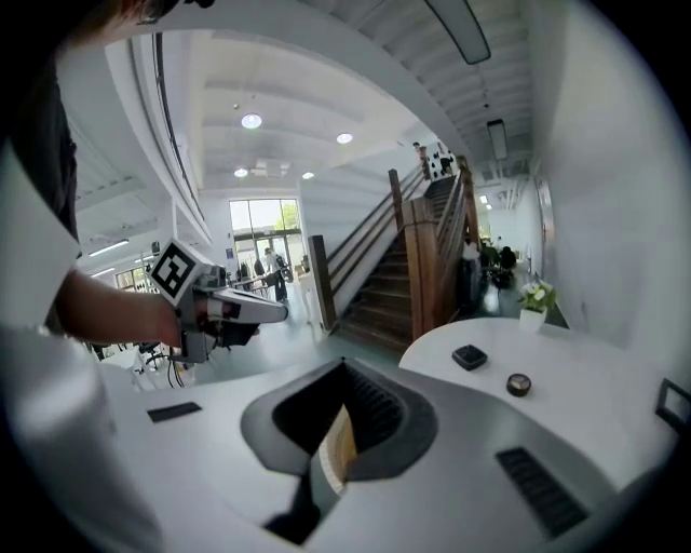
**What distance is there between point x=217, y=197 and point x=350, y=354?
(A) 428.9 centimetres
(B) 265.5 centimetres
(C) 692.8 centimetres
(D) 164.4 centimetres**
C

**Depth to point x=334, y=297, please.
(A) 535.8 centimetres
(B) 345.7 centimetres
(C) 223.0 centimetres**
C

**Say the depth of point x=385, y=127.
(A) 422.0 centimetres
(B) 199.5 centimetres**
A

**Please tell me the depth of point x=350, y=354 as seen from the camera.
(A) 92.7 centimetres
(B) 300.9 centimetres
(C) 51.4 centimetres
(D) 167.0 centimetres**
D

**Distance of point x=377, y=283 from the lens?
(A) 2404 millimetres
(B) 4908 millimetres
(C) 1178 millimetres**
A

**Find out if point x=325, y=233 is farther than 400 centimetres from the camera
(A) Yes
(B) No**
B

